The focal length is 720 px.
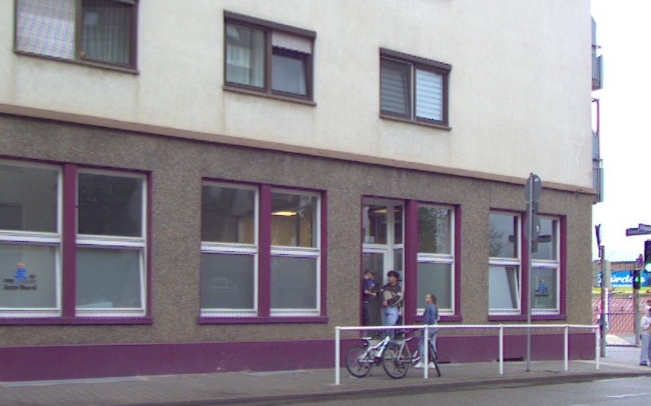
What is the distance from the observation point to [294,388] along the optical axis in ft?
38.3

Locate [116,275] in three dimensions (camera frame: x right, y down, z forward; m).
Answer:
(-3.84, 1.27, 12.74)

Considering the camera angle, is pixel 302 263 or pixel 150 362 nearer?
pixel 150 362

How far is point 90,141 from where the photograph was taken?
12415 mm

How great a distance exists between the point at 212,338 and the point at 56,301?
3.06m

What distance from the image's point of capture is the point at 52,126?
12.0m

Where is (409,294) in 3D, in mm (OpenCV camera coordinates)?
(1921, 2040, 16770)

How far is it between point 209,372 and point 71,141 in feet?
15.1

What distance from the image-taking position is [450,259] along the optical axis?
1787 cm

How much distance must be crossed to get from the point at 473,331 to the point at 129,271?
893 centimetres

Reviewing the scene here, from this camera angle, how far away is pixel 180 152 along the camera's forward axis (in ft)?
44.2

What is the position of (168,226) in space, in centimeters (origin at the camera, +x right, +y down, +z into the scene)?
(-295, 41, 1320)

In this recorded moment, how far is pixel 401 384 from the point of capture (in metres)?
13.1

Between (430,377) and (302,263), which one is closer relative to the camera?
(430,377)

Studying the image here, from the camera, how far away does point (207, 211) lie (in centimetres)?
1907

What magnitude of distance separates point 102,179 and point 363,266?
19.8 ft

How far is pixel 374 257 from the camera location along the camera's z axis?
57.4 feet

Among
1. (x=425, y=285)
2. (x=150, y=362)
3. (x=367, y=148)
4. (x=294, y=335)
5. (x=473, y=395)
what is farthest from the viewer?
(x=425, y=285)

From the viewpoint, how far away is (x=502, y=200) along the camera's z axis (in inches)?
744

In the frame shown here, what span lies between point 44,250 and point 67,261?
50 cm

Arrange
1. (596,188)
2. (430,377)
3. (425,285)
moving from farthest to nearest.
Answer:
1. (596,188)
2. (425,285)
3. (430,377)

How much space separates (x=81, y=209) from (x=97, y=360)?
5.92 meters
